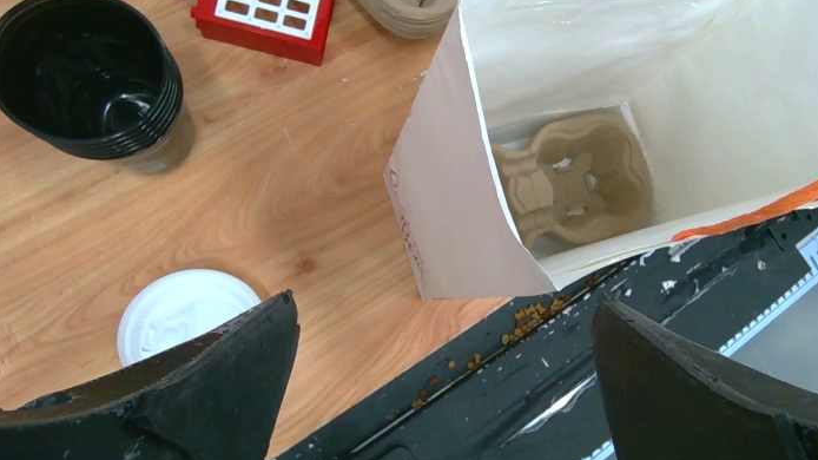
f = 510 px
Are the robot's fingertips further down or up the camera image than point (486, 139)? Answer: Down.
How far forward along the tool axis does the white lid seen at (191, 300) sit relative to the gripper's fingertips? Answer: 115 mm.
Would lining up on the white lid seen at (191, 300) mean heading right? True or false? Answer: False.
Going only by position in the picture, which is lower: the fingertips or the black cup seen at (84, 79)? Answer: The fingertips.
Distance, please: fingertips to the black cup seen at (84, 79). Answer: 326 mm.
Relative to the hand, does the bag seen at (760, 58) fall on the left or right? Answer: Right.
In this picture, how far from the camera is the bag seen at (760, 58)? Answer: 296 mm.
